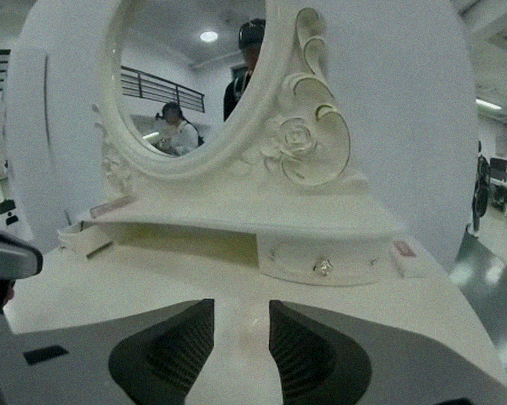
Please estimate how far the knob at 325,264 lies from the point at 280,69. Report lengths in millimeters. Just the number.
296
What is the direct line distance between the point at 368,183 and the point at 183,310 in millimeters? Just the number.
310
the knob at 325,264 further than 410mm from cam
no
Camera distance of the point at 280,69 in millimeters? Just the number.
244
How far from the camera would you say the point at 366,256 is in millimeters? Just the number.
178
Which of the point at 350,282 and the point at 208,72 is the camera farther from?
point at 208,72
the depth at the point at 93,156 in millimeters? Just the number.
488
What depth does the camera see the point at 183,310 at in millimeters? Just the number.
74
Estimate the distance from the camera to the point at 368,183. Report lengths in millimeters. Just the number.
265
